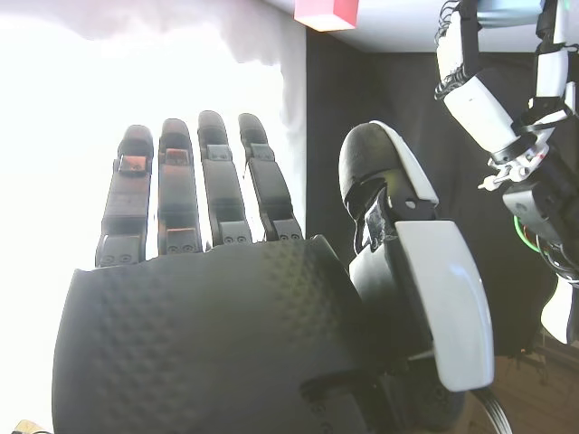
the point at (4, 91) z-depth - 30.3 cm
